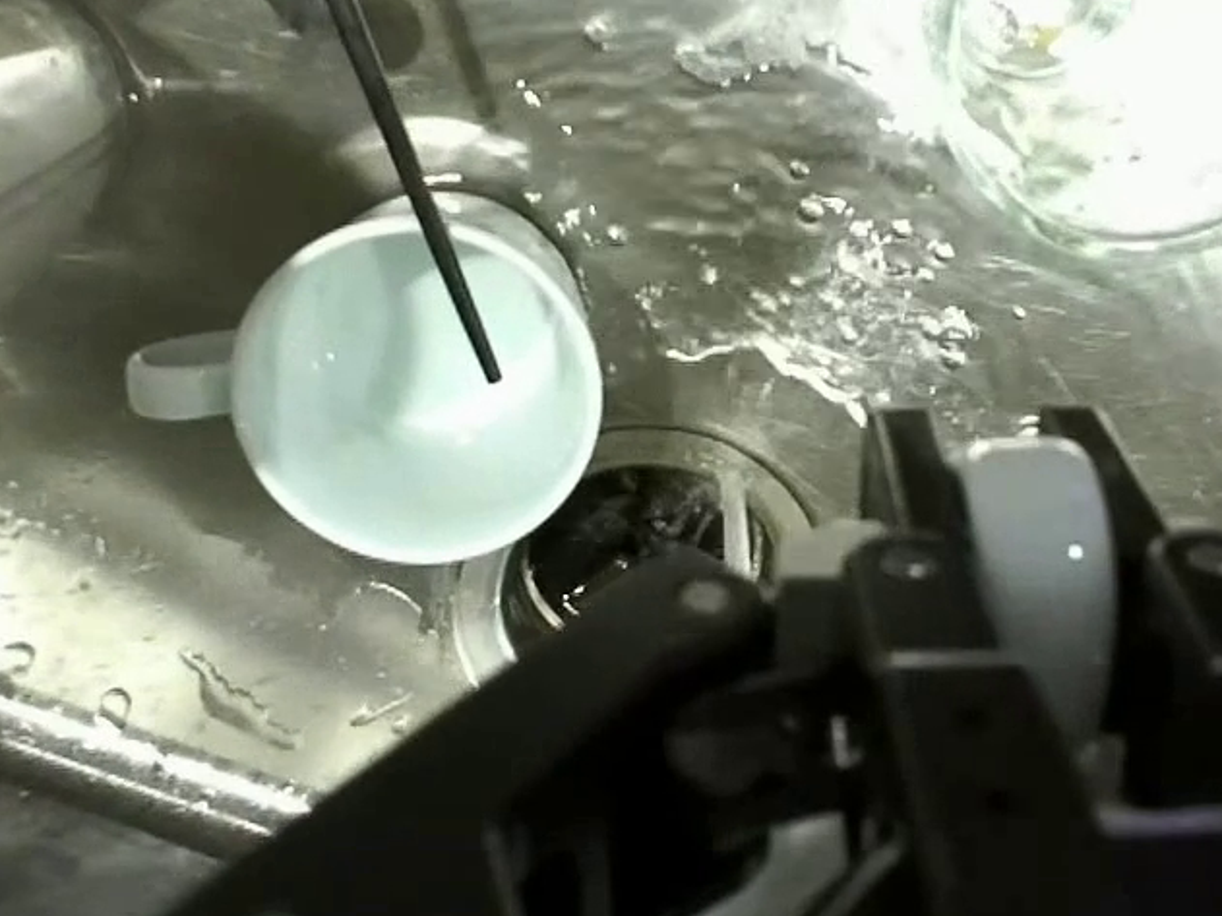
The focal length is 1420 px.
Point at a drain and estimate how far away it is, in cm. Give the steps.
Location: (672, 492)
Edges: (456, 589), (769, 473)
Size in pixels = √((769 − 456)² + (589 − 473)²) = 334 px
True size ≈ 10.2 cm
Distance from the camera = focal length × true size ÷ size in pixels = 1420 × 10.2 ÷ 334 = 43.4 cm
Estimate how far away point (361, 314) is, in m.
0.382
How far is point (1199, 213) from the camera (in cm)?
28.7
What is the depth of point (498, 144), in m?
0.393
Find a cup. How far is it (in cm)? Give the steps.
Location: (423, 459)
Edges: (298, 254), (484, 552)
Size in pixels = √((484 − 298)² + (552 − 254)²) = 351 px
True size ≈ 8.7 cm
Distance from the camera = focal length × true size ÷ size in pixels = 1420 × 8.7 ÷ 351 = 35.2 cm
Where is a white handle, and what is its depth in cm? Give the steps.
Location: (181, 366)
Edges: (126, 385), (231, 373)
Size in pixels = √((231 − 126)² + (385 − 373)²) = 106 px
True size ≈ 2.7 cm
Distance from the camera = focal length × true size ÷ size in pixels = 1420 × 2.7 ÷ 106 = 36.2 cm
